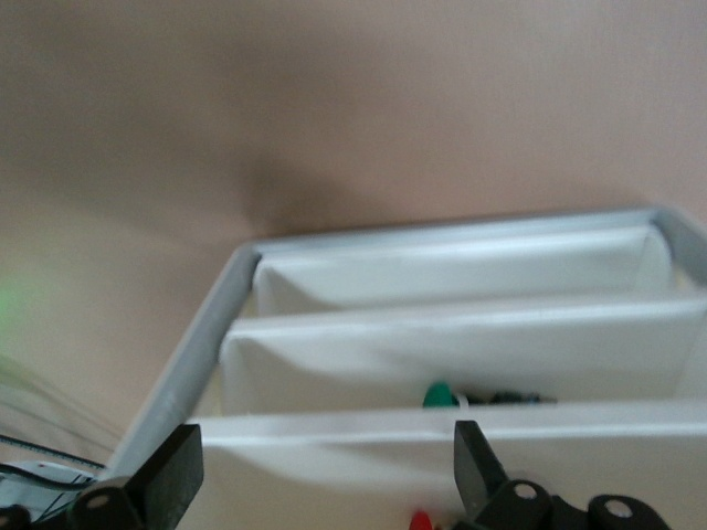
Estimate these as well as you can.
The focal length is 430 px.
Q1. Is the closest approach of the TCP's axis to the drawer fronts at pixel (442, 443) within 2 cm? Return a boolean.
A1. False

